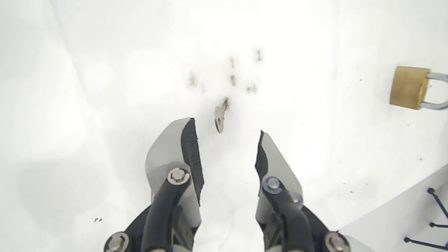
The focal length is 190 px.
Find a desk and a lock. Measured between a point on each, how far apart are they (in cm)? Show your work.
Desk: at (111, 25), depth ~ 11.5 cm
Lock: at (410, 88), depth ~ 20.0 cm
Gap across the image ~ 27.3 cm
Depth gap = 20.0 - 11.5 = 8.5 cm
Straight-line distance = sqrt(gap across the image**2 + depth gap**2) = sqrt(27.3**2 + 8.5**2) = 28.6 cm
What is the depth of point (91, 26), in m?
0.112
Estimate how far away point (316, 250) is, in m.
0.070
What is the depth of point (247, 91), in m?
0.160
